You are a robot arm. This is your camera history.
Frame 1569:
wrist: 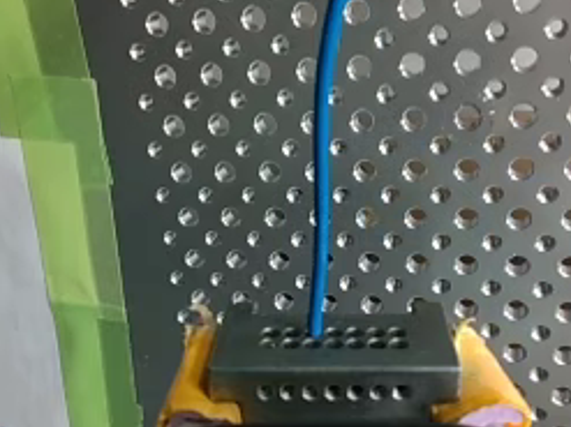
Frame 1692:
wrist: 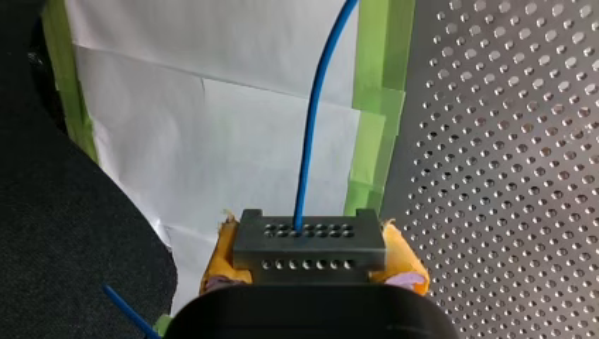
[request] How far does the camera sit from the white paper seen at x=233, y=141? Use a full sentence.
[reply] Measured from the camera, the white paper seen at x=233, y=141 is 521 mm away.
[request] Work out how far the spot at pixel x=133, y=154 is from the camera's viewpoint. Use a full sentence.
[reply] The spot at pixel x=133, y=154 lies at roughly 597 mm from the camera.
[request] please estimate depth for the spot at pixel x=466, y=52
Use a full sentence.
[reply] The distance between the camera and the spot at pixel x=466, y=52 comes out to 382 mm.
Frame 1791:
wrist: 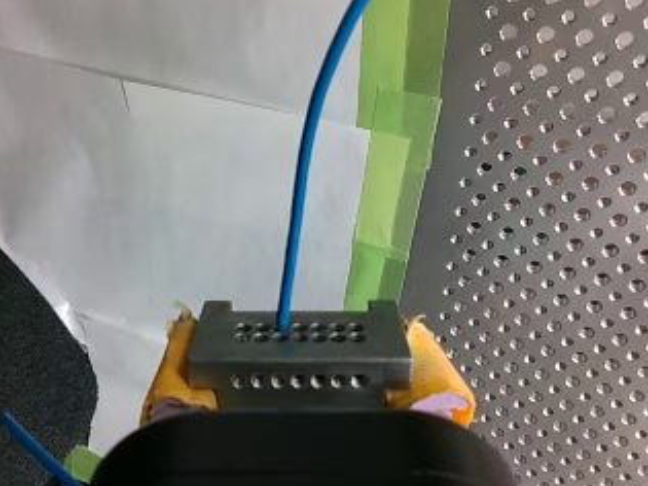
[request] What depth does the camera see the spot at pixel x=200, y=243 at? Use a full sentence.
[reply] The camera sees the spot at pixel x=200, y=243 at a depth of 505 mm.
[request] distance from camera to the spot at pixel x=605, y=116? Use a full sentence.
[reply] The spot at pixel x=605, y=116 is at a depth of 364 mm.
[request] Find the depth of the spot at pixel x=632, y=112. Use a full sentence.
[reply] The camera is separated from the spot at pixel x=632, y=112 by 355 mm.
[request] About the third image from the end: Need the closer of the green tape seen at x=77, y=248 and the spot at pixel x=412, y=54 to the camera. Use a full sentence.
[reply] Between the green tape seen at x=77, y=248 and the spot at pixel x=412, y=54, the one more in the foreground is the spot at pixel x=412, y=54.
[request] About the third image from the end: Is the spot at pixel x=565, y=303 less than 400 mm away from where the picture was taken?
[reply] Yes.
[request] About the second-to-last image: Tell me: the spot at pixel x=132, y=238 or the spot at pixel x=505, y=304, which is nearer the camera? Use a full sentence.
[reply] Comparing how far the spot at pixel x=132, y=238 and the spot at pixel x=505, y=304 are from the camera, the nearer is the spot at pixel x=505, y=304.
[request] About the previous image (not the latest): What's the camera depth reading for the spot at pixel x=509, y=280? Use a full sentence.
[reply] The image puts the spot at pixel x=509, y=280 at a depth of 454 mm.
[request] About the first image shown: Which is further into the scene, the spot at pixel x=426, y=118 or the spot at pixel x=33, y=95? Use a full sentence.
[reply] Of the two, the spot at pixel x=426, y=118 and the spot at pixel x=33, y=95, the farther is the spot at pixel x=33, y=95.
